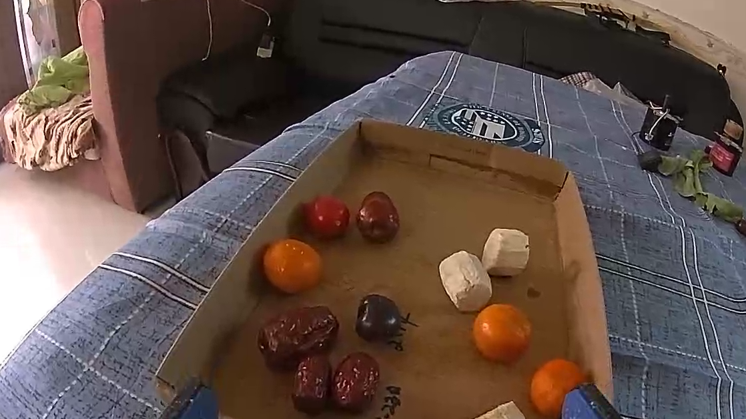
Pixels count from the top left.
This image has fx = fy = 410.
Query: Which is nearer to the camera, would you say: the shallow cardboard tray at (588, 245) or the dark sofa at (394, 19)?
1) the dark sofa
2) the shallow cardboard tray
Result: 2
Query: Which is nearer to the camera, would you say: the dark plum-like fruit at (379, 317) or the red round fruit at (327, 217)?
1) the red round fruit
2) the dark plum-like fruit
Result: 2
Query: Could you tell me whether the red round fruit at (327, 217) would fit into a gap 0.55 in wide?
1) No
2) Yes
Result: 1
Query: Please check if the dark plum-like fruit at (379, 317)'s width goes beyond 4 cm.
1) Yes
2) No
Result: 2
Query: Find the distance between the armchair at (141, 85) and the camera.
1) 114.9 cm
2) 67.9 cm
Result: 1
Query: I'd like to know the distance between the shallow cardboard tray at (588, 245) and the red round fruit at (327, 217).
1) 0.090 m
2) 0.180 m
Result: 2
